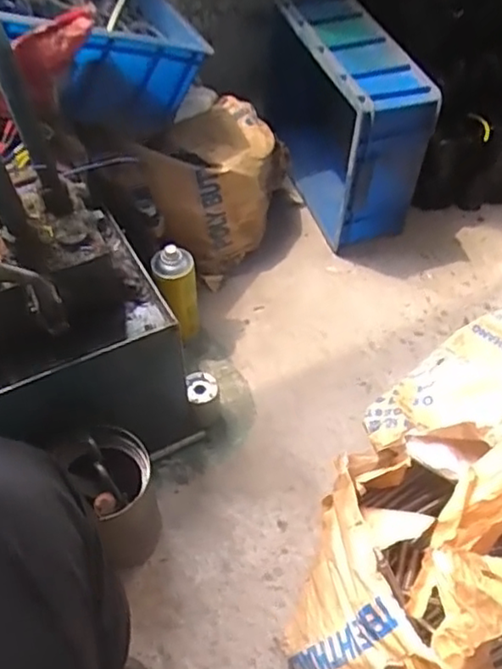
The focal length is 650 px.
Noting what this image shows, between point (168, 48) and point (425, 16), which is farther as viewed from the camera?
point (425, 16)

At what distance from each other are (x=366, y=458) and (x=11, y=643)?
0.507 m

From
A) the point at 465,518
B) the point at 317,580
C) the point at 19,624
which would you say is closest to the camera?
the point at 19,624

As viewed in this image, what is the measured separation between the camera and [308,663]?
733 millimetres

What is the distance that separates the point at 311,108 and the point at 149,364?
2.390 ft

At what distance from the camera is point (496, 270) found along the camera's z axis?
3.855ft

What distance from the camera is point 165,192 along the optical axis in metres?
1.074

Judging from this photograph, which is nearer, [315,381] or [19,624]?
[19,624]

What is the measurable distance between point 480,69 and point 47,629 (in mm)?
1185

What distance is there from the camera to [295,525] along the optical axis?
883 mm

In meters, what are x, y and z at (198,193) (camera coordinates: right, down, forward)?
(-0.087, -0.229, 1.078)

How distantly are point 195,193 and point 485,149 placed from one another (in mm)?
536

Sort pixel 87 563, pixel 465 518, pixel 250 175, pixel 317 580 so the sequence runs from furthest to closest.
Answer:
pixel 250 175 → pixel 317 580 → pixel 465 518 → pixel 87 563

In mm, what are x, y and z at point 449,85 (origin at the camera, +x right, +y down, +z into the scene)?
(358, -449, 1211)

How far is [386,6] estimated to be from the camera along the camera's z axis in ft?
3.745

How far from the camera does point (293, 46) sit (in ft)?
3.823

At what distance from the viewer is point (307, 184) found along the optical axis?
1.312m

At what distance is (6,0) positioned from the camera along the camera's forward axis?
35.23 inches

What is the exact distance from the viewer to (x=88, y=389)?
2.417 feet

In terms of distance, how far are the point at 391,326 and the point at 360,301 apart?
7.5 centimetres

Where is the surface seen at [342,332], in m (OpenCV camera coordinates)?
(0.153, -0.002, 1.091)

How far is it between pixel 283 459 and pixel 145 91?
584mm

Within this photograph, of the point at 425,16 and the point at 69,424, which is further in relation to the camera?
the point at 425,16
